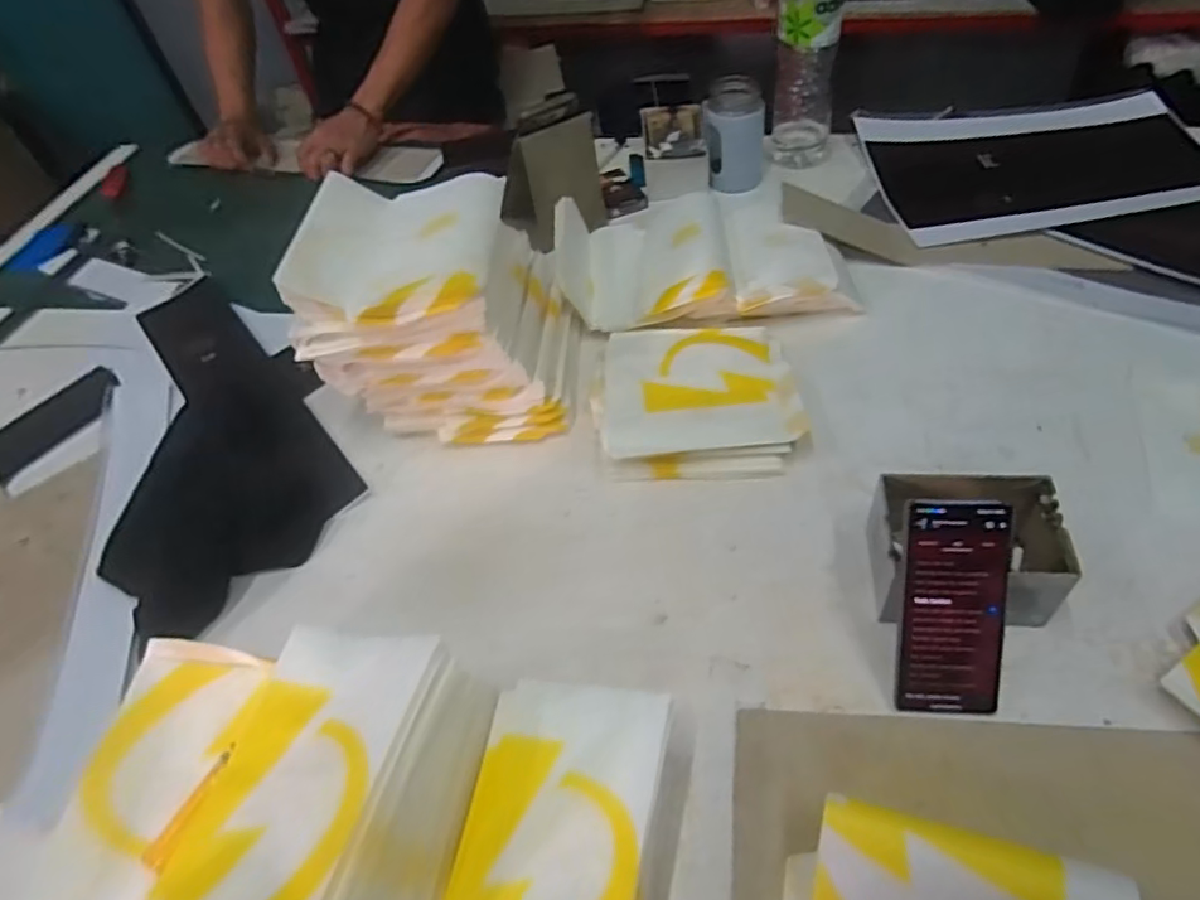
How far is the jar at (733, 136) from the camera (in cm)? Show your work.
Edges: (733, 75), (733, 195)
Physical size across the line of sight: about 17.0 cm
Apparent size = 195 - 75 = 120 px
Focal length: about 700 px
Depth = focal length * physical size / apparent size = 700 * 17.0 / 120 = 99.2 cm
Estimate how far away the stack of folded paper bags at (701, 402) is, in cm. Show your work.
Edges: (595, 404), (804, 406)
Physical size across the line of sight: about 22.1 cm
Apparent size = sqrt((804 - 595)^2 + (406 - 404)^2) = 209 px
Depth = focal length * physical size / apparent size = 700 * 22.1 / 209 = 74.0 cm
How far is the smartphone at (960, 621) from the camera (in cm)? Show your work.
Edges: (963, 501), (947, 714)
Physical size across the line of sight: about 15.8 cm
Apparent size = sqrt((963 - 947)^2 + (714 - 501)^2) = 214 px
Depth = focal length * physical size / apparent size = 700 * 15.8 / 214 = 51.7 cm
